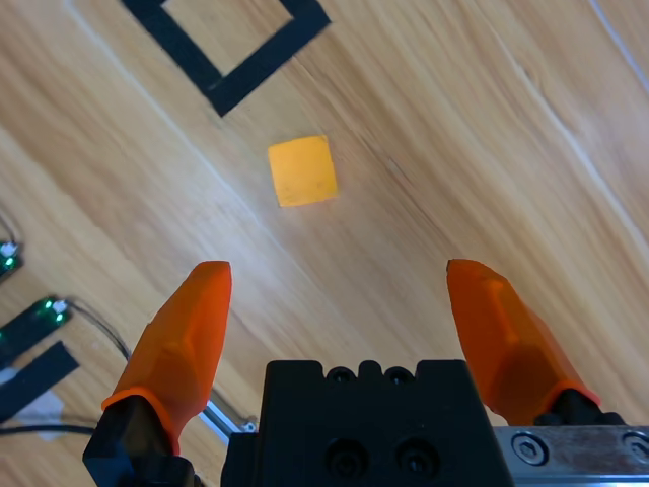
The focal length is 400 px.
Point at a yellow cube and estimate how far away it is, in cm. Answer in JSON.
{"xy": [302, 171], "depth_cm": 25.2}
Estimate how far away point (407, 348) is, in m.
0.315
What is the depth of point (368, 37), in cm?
28.0
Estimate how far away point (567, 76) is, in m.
0.290
